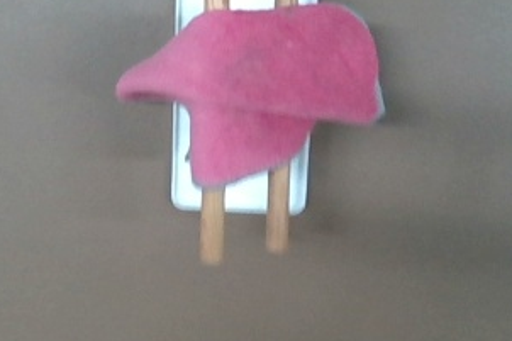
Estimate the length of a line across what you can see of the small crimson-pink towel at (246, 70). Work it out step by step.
True size ≈ 10.3 cm
Opposite edges: (219, 11), (287, 159)
Size in the image = √((287 − 219)² + (159 − 11)²) = 163 px
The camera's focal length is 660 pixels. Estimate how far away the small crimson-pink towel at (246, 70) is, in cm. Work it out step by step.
Depth = focal length × true size / size in the image = 660 × 10.3 / 163 = 41.7 cm
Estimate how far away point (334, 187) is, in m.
0.525
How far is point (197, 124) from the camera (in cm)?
38.9
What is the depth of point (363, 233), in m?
0.531
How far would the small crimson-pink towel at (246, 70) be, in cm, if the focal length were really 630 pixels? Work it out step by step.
Depth = focal length × true size / size in the image = 630 × 10.3 / 163 = 39.8 cm
